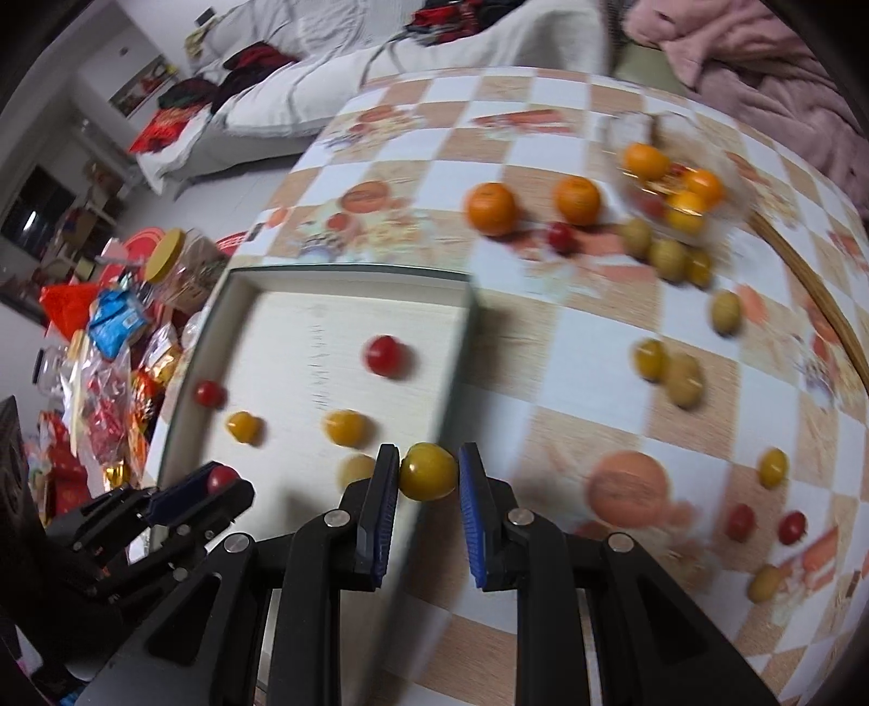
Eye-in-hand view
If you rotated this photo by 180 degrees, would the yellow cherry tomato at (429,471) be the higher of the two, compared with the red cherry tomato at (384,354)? yes
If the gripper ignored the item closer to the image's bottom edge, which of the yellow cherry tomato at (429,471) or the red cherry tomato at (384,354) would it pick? the red cherry tomato
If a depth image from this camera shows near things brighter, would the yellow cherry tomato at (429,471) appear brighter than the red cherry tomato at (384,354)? yes
